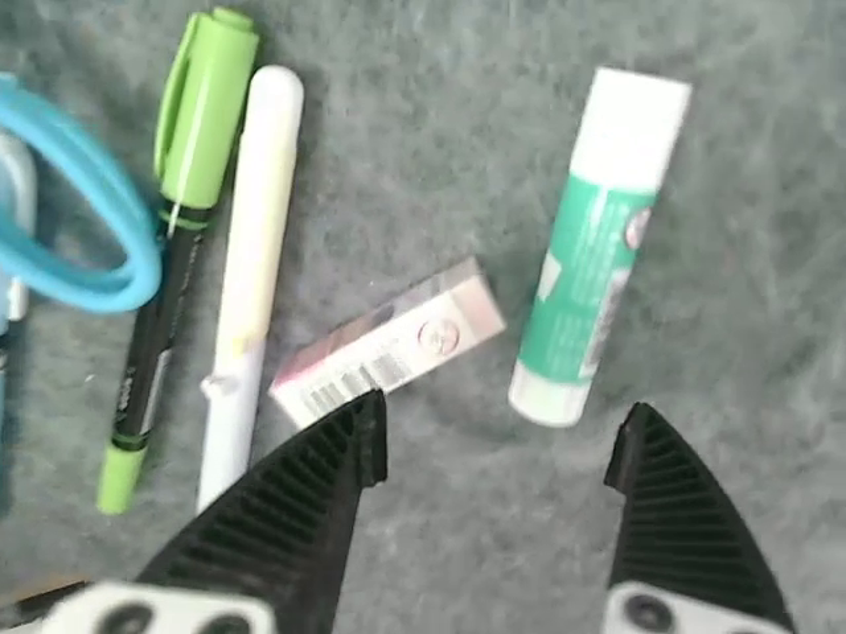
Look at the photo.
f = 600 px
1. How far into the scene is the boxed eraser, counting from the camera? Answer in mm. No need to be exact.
153mm
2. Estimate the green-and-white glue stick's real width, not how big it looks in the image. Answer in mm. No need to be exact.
21mm
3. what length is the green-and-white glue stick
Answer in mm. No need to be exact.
87mm
